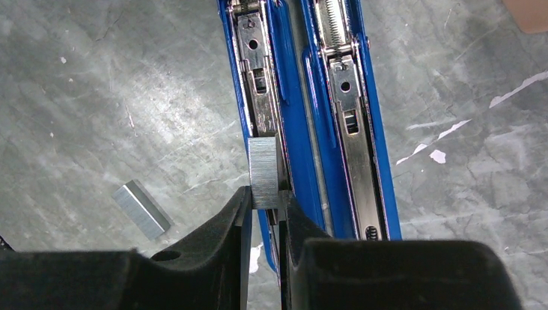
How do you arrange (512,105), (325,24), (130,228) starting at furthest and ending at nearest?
(130,228)
(512,105)
(325,24)

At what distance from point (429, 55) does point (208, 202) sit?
0.141 m

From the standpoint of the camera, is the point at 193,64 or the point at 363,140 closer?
the point at 363,140

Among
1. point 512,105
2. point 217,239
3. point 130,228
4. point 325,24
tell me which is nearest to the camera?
point 217,239

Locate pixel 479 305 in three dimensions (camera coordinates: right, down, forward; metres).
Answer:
(0.019, 0.014, 0.030)

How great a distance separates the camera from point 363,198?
151 millimetres

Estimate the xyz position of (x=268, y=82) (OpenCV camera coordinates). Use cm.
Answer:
(-0.2, -3.2, 14.3)

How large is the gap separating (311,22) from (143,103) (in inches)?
3.99

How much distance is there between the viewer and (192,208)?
0.632 feet

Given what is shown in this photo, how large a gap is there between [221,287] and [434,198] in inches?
5.74

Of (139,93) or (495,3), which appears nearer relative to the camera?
(495,3)

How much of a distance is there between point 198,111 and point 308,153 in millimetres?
64

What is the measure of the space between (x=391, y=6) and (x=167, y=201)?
0.522ft

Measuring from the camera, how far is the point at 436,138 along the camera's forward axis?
0.543 feet

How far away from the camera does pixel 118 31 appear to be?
0.171m

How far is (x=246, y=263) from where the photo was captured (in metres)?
0.110

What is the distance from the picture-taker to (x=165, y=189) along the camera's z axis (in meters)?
0.191

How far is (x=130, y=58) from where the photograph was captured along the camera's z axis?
0.570 feet

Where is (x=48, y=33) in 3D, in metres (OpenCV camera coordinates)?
(-0.122, -0.066, 0.175)

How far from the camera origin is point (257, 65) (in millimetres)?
142

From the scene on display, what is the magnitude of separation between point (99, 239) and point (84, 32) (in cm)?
12.4

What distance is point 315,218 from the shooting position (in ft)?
0.567

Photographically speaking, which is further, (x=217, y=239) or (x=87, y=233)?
(x=87, y=233)
